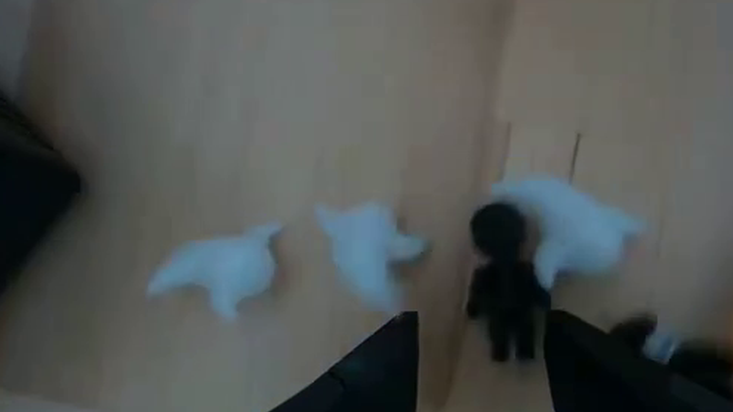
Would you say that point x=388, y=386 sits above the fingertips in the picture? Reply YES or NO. NO
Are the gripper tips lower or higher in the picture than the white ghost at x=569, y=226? lower
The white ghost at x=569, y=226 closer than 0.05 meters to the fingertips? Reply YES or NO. YES
